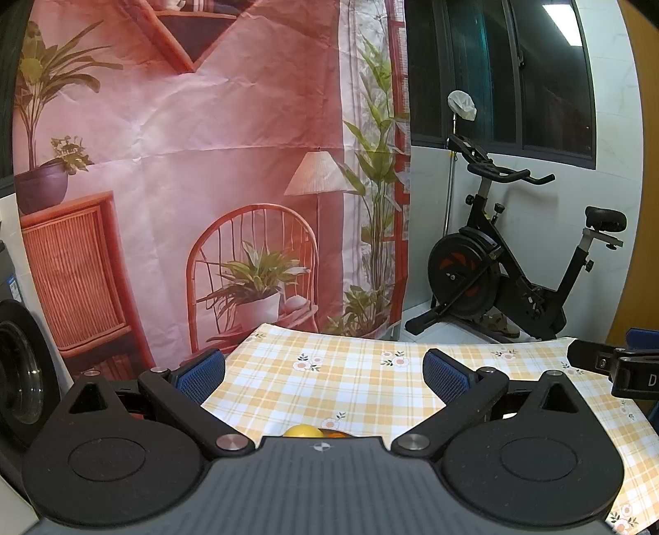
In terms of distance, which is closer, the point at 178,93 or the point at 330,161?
the point at 178,93

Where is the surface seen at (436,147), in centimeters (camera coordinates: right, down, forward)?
(70.4, -80.4, 168.1)

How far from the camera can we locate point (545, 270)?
1308 millimetres

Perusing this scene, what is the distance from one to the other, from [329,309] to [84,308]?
741 millimetres

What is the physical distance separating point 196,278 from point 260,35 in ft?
2.043

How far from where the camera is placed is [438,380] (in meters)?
0.116

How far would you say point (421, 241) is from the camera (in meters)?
1.734

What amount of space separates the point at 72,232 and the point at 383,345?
71.4cm

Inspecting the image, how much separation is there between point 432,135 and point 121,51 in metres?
1.801

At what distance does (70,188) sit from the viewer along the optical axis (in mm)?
410

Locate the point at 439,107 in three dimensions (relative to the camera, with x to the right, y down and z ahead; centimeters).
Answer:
(76.2, -111.8, 167.8)

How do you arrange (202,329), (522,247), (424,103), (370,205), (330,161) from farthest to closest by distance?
1. (424,103)
2. (522,247)
3. (370,205)
4. (330,161)
5. (202,329)

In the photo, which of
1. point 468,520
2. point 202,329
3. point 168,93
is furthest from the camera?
point 202,329

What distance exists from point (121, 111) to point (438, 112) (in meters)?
1.858

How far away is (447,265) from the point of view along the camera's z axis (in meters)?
1.584

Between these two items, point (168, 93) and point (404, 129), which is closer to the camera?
point (168, 93)

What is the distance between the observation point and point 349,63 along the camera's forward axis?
78.6cm

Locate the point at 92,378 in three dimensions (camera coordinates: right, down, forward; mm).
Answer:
(-77, 33, 77)

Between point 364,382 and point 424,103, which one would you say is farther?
point 424,103

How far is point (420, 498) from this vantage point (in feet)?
0.141

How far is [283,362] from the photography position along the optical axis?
0.644 m

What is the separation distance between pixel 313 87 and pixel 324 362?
0.712 m

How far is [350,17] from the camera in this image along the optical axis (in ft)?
2.373
